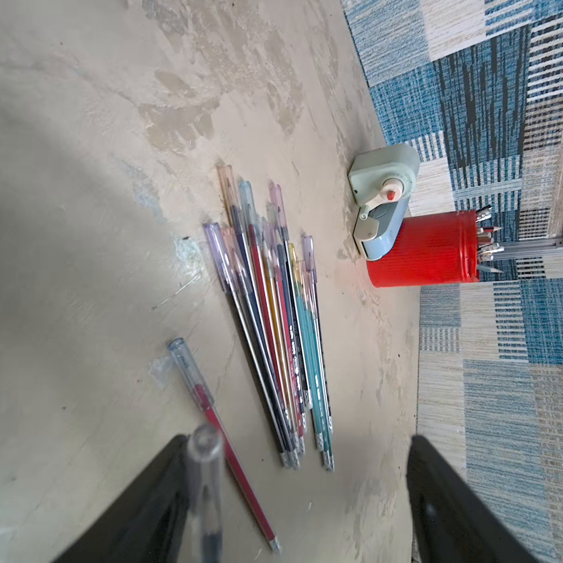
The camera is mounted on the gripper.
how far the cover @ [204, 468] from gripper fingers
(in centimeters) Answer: 2.9 cm
